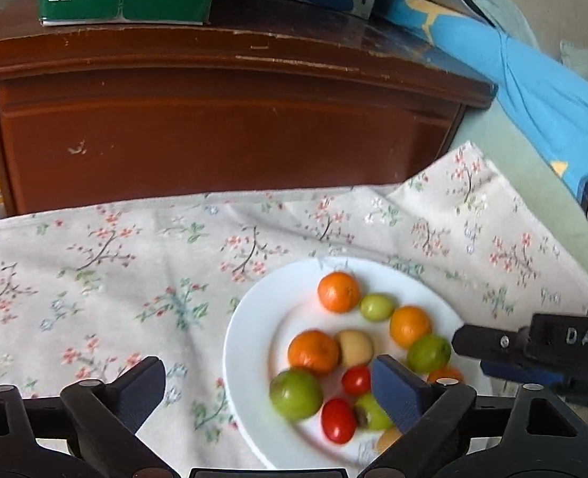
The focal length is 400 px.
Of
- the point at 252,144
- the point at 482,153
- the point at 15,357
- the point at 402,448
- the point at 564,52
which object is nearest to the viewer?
the point at 402,448

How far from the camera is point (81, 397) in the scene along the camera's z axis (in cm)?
8.2

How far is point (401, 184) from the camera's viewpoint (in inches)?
17.09

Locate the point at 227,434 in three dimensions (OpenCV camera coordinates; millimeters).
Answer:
(-38, 115, 212)

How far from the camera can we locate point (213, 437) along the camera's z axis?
20.7 centimetres

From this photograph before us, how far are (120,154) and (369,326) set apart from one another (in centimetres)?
23.4

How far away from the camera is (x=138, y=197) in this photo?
0.321 metres

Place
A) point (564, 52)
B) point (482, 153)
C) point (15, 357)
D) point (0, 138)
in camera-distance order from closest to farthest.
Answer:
point (15, 357), point (0, 138), point (482, 153), point (564, 52)

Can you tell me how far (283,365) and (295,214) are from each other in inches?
6.50

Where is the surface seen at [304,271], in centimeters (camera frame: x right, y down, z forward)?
(0.8, 2.6, 30.8)

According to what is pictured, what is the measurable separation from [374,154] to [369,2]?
233 mm

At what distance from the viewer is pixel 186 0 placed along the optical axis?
213 millimetres

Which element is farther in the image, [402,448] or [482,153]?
[482,153]

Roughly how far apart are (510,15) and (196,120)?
16.43 inches

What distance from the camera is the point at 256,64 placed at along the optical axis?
0.261 m

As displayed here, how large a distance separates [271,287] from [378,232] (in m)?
0.146

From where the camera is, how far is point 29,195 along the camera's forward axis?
26.9cm

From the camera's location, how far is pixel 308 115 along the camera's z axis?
0.328 m

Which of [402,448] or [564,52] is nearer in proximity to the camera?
[402,448]

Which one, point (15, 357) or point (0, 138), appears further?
point (0, 138)

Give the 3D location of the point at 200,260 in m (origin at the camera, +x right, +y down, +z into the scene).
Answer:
(-0.073, 0.017, 0.303)

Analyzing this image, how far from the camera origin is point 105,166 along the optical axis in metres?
0.285

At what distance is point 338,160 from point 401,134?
7.3 cm
